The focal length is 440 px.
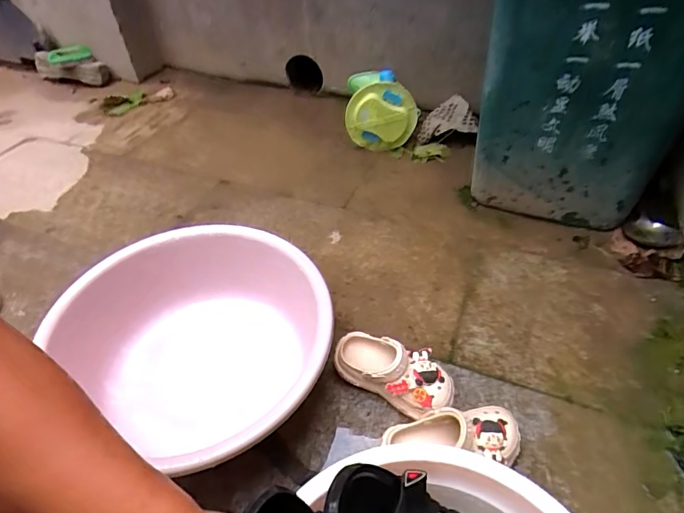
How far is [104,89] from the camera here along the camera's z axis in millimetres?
1325

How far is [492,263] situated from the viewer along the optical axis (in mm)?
817

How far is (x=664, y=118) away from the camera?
2.169ft

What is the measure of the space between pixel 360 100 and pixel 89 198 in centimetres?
65.7

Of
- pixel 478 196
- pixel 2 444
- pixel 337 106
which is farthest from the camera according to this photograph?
pixel 337 106

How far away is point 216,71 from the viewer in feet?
4.658

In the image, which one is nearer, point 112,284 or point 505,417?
point 505,417

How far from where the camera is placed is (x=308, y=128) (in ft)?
3.960

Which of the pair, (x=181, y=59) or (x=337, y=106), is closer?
(x=337, y=106)

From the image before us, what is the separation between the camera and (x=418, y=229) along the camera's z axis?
0.918m

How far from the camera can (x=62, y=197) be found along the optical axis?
3.256 ft

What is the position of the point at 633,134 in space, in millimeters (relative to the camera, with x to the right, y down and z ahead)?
(460, -192, 696)

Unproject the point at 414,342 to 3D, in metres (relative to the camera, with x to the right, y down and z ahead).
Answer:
(0.117, 0.138, 0.709)

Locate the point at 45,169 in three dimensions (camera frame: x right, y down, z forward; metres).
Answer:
(-0.716, -0.211, 1.068)

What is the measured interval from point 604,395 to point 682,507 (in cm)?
14.6

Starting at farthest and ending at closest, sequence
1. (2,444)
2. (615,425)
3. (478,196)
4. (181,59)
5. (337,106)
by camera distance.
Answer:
(181,59)
(337,106)
(478,196)
(615,425)
(2,444)

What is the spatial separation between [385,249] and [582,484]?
1.570ft

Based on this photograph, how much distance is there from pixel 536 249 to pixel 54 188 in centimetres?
100.7

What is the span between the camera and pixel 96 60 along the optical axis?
130.4 cm

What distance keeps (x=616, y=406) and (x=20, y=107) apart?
1.646m

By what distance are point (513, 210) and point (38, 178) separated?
105.2 centimetres

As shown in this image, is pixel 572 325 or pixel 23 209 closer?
pixel 572 325

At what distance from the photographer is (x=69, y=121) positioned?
1.250m
